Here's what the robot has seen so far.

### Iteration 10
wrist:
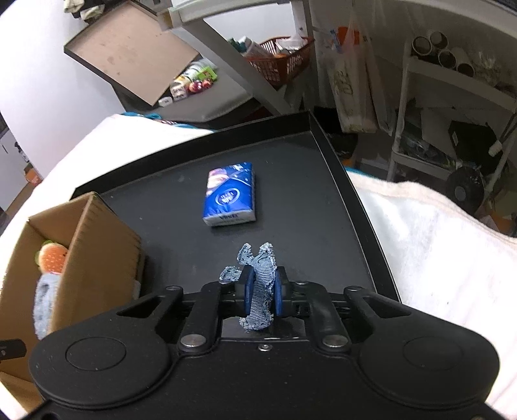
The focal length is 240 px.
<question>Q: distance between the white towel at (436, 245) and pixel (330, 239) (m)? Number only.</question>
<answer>0.098</answer>
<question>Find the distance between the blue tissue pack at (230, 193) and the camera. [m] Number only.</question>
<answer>0.238</answer>
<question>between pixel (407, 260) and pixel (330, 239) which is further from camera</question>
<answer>pixel (330, 239)</answer>
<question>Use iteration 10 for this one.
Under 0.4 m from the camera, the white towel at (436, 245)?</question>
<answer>Yes.</answer>
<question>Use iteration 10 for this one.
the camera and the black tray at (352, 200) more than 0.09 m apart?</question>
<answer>Yes.</answer>

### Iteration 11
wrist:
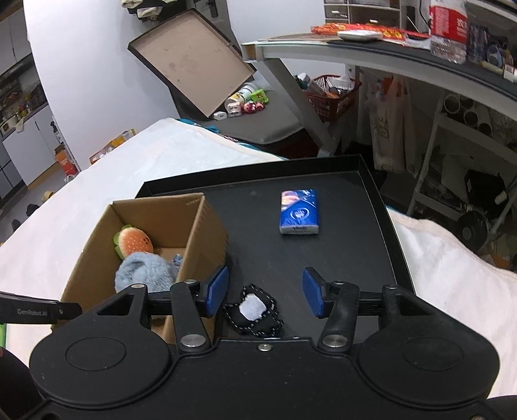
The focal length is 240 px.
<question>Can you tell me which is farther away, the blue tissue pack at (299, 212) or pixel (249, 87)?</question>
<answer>pixel (249, 87)</answer>
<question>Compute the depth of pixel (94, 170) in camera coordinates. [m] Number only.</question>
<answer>0.597</answer>
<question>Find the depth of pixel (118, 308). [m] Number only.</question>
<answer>0.074</answer>
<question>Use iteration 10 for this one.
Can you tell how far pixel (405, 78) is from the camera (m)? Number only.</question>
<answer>0.367</answer>
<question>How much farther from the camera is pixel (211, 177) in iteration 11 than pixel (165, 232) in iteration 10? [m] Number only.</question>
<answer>0.158</answer>
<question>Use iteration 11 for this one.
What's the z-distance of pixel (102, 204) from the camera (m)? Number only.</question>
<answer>0.457</answer>
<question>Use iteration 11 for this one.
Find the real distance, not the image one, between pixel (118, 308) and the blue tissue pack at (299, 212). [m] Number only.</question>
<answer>0.270</answer>
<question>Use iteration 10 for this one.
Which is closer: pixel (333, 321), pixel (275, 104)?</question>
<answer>pixel (333, 321)</answer>
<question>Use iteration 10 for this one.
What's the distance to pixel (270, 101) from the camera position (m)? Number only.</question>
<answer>0.543</answer>
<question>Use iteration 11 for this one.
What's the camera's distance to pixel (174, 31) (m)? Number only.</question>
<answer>0.655</answer>
